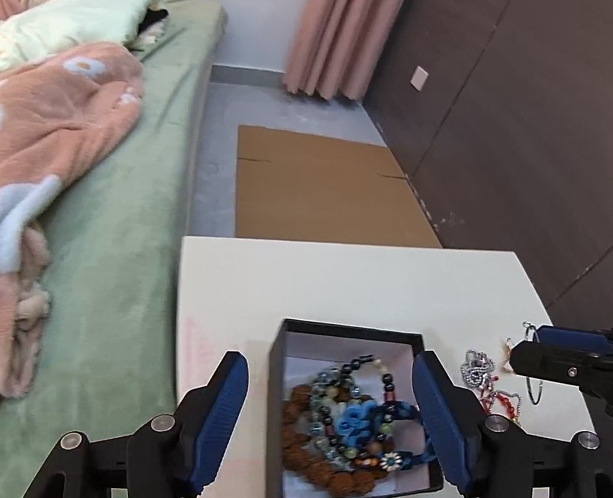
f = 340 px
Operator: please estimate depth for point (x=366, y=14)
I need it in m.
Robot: The depth is 1.261 m.
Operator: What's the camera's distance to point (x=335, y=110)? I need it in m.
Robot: That's 1.623 m.
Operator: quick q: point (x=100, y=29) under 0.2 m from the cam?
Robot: No
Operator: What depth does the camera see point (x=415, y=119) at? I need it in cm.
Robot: It's roughly 126.7 cm from the lens.
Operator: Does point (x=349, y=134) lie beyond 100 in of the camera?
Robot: No
